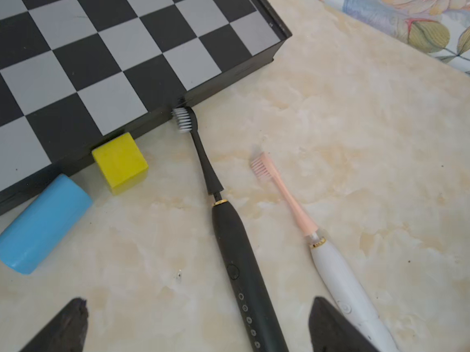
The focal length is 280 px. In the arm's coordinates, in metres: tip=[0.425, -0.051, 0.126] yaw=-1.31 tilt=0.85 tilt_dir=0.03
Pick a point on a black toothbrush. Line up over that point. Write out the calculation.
Black toothbrush: pixel (264, 332)
Going straight down, the gripper lands at: (159, 289)
Offset right in the picture ≈ 0.071 m
Offset up in the picture ≈ -0.026 m
Picture right, in the arm's axes = (cos(yaw), sin(yaw)) = (cos(-1.31), sin(-1.31)) = (0.258, -0.966)
Picture up, in the arm's axes = (-sin(yaw), cos(yaw)) = (0.966, 0.258)
Move = offset right · picture right + offset up · picture up = 0.071 · (0.258, -0.966) + (-0.026) · (0.966, 0.258) = (-0.007, -0.075) m
New position = tip + move = (0.425, -0.051) + (-0.007, -0.075) = (0.418, -0.126) m
Distance to move = √((-0.007)² + (-0.075)²) = 0.075 m
Lined up already (within 0.02 m)? 0.075 ≥ 0.02, so no
